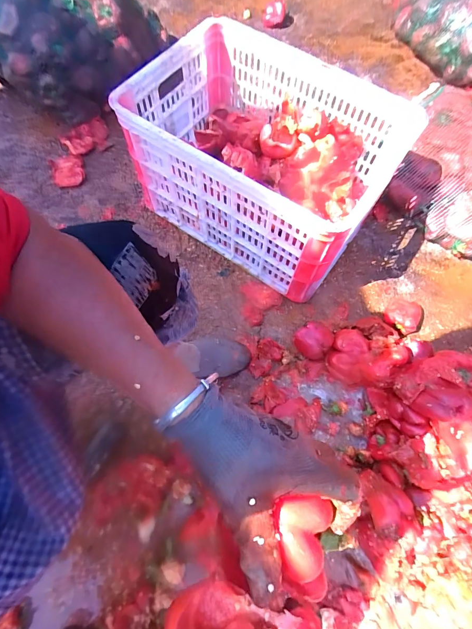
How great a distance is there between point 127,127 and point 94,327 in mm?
580

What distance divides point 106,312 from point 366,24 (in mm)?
1513

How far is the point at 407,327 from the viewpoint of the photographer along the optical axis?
0.754 m

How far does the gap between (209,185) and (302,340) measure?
1.224 ft

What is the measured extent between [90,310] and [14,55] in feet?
3.387

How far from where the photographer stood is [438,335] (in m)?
0.804

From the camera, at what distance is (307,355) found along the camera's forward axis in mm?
741

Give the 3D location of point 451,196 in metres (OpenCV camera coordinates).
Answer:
(0.520, -0.285, 0.818)

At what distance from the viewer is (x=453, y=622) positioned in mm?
607

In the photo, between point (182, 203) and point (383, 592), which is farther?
point (182, 203)

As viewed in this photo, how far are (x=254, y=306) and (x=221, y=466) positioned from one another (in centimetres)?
59.5

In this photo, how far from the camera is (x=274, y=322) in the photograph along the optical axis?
0.795 meters

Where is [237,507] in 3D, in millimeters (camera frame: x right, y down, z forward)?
(1, 129, 226)

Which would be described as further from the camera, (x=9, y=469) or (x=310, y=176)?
(x=310, y=176)

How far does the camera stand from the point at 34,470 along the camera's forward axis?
336 mm

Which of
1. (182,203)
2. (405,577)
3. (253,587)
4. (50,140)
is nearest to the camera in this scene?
(253,587)

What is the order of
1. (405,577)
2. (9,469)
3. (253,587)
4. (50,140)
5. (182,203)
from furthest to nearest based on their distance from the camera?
(50,140) > (182,203) > (405,577) > (9,469) > (253,587)

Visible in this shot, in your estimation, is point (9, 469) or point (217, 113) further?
point (217, 113)

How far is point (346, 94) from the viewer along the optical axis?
71.5cm

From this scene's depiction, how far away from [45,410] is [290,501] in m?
0.266

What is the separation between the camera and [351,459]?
686 mm

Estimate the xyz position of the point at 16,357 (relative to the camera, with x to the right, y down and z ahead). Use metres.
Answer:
(-0.207, 0.040, 0.319)

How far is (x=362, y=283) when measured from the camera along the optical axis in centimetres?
85.3
